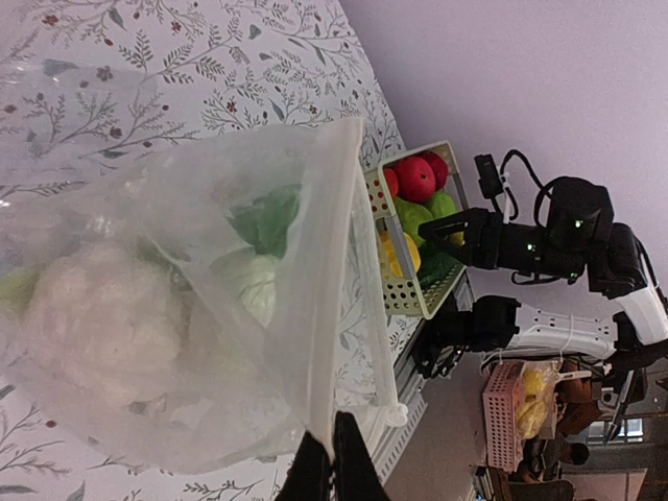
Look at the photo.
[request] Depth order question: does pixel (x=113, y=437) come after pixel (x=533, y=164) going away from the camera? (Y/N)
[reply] N
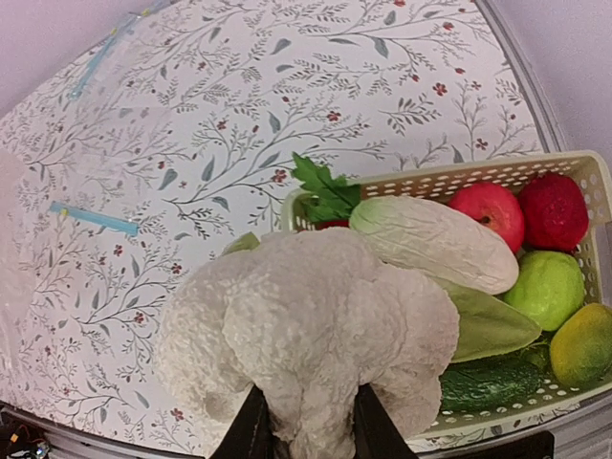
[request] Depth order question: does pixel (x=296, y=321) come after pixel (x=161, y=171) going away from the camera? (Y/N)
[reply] N
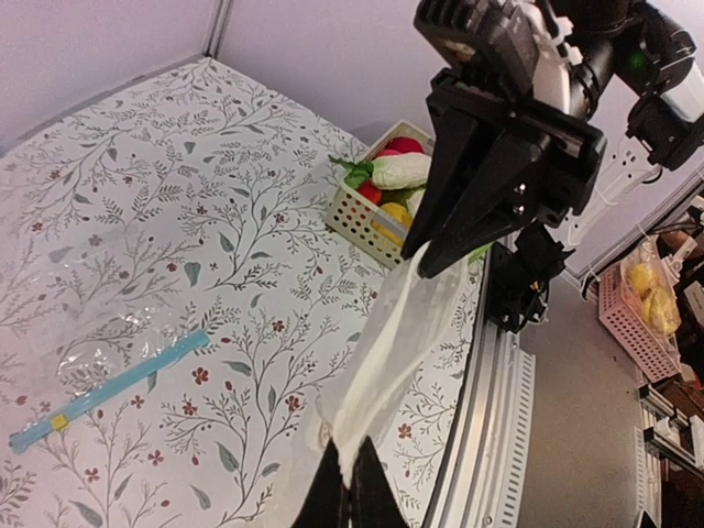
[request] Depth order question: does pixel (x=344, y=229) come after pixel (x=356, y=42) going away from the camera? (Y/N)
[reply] N
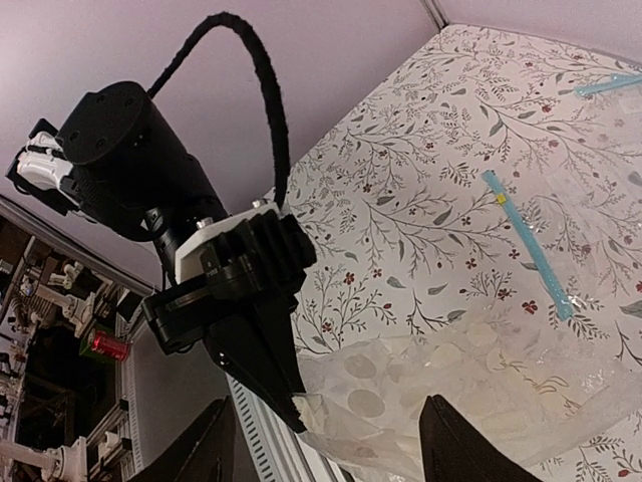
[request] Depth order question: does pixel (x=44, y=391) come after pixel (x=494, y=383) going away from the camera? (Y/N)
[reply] Y
